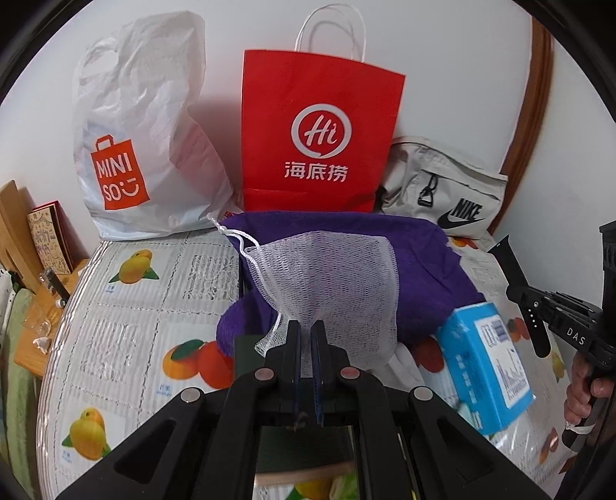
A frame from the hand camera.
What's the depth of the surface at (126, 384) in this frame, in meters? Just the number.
0.174
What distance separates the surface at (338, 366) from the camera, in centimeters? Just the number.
7.9
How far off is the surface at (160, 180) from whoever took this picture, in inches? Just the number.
9.3
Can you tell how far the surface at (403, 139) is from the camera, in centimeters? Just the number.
35.0
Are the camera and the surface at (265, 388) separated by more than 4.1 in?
nope
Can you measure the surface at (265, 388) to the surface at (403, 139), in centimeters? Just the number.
43.0
